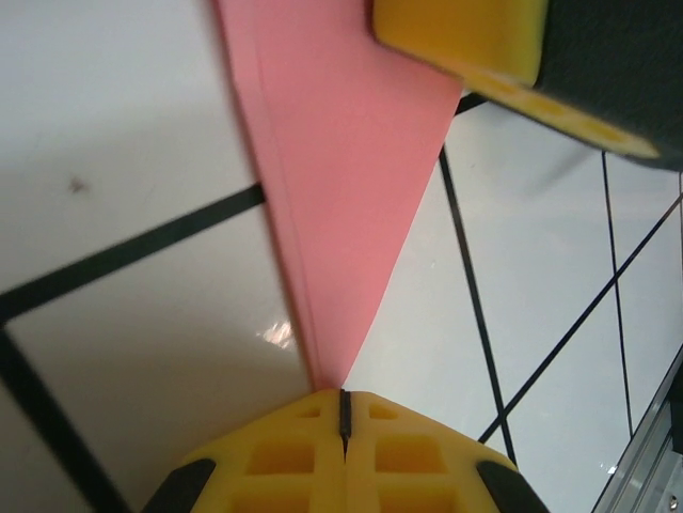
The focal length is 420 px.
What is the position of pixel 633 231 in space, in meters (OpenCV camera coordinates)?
(0.143, -0.013, 0.203)

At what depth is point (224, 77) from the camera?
0.074 metres

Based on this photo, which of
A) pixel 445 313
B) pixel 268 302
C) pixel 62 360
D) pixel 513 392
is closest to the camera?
pixel 62 360

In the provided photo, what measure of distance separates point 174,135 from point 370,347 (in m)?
0.063

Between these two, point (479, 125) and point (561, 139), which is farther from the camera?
point (561, 139)

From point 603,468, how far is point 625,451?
0.029 m

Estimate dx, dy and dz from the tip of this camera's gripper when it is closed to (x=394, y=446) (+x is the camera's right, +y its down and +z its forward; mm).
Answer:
(8, -3, -24)

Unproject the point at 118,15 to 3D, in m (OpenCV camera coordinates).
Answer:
(-0.033, -0.037, 0.063)

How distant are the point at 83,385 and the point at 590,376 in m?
0.196

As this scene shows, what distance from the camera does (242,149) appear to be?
77 mm

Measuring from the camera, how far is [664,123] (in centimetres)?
6.5

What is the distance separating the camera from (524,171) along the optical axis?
13.8 centimetres

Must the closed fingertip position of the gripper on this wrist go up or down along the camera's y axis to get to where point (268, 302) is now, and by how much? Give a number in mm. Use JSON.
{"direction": "up", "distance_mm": 26}

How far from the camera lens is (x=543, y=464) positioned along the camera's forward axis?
165 millimetres

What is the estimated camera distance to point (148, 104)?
6.7 cm

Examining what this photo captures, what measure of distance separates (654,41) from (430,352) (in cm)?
8.2

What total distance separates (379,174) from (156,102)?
50 mm

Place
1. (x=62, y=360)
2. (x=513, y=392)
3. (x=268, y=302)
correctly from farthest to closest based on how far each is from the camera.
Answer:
(x=513, y=392) → (x=268, y=302) → (x=62, y=360)

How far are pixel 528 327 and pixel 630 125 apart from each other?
0.095 meters

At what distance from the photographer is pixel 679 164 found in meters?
0.092

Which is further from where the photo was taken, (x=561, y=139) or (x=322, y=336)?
(x=561, y=139)

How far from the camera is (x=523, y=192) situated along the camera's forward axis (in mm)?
138

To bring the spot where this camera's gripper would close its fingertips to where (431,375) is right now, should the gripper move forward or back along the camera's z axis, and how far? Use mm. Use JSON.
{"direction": "forward", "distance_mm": 23}

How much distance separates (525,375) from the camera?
0.150 m

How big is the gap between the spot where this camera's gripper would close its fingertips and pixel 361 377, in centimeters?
1.0

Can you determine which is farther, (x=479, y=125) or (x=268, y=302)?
(x=479, y=125)

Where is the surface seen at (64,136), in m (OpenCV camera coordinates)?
(-0.040, -0.018, 0.061)
